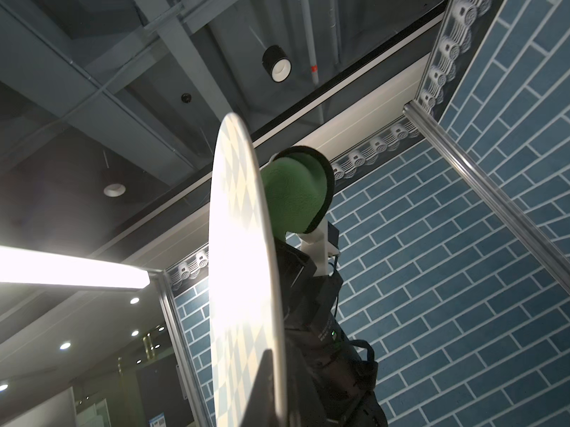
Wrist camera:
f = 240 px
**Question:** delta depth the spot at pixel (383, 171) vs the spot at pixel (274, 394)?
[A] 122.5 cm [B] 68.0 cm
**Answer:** B

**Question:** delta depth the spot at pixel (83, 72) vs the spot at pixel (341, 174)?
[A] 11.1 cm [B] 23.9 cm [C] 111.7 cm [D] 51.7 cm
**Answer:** D

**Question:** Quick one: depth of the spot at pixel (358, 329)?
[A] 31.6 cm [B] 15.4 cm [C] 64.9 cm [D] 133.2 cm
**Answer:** C

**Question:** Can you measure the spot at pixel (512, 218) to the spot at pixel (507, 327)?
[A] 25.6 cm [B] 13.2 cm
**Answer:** A

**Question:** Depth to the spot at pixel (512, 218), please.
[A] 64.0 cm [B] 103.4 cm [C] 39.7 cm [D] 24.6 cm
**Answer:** A

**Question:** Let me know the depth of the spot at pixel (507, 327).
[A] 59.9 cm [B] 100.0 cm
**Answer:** A

